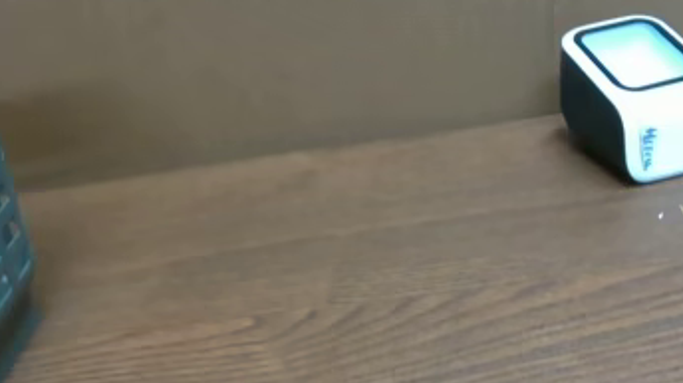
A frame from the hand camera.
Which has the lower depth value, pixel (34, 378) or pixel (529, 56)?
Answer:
pixel (34, 378)
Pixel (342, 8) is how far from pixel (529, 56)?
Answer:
17.3 cm
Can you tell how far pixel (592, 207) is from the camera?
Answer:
44.9 cm
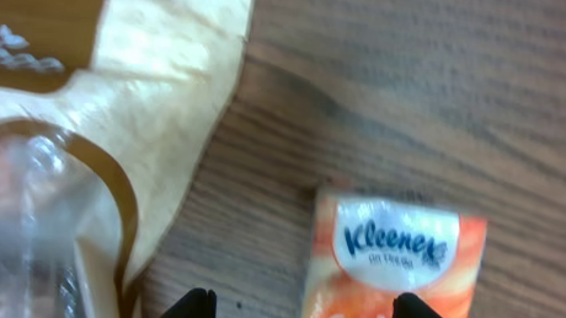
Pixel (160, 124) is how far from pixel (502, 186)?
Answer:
11.8 cm
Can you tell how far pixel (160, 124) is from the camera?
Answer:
12.5 cm
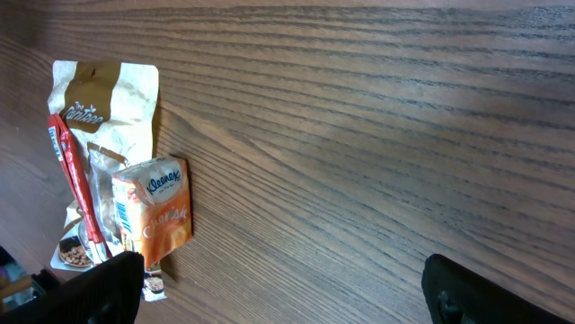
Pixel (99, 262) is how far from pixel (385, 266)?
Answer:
27.2 cm
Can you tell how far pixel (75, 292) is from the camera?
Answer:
6.7 cm
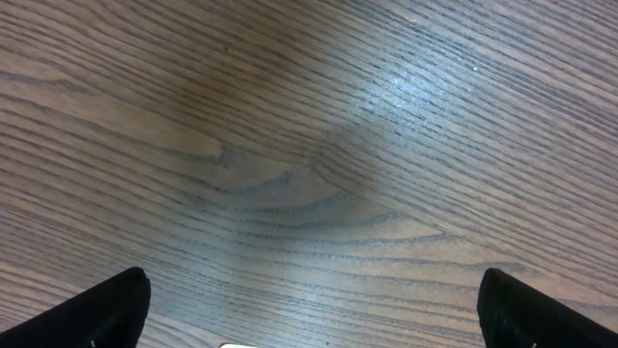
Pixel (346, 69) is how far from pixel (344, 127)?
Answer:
2.9 cm
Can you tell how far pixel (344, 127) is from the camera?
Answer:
16.4 cm
